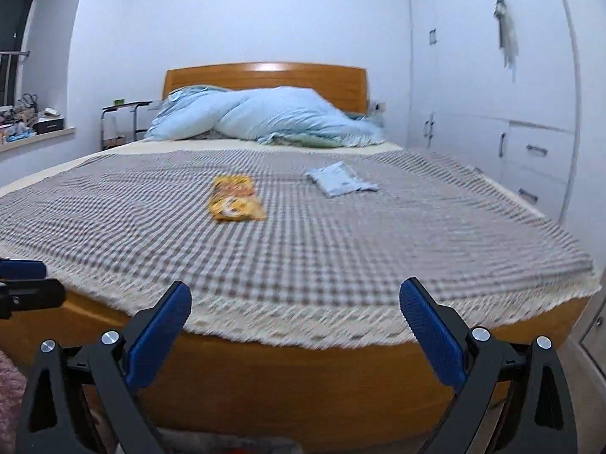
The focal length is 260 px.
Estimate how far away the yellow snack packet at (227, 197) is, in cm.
43.1
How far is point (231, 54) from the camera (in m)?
1.945
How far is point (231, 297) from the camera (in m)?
0.210
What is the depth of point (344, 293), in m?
0.221
